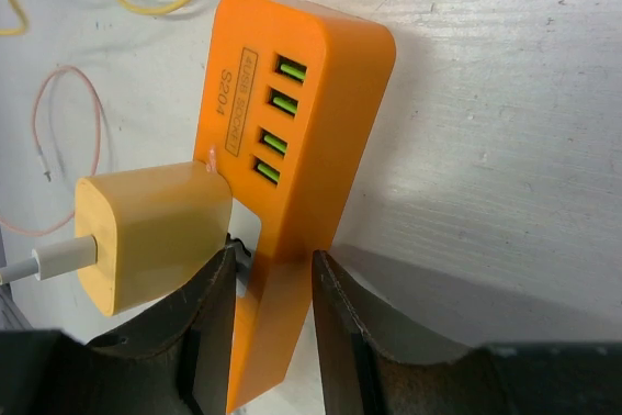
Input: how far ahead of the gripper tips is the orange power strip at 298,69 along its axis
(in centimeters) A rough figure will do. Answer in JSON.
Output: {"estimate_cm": 2}
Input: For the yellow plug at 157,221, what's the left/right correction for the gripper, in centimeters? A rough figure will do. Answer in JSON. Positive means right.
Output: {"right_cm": -3}
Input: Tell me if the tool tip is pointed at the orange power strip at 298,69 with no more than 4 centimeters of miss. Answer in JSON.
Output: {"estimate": false}
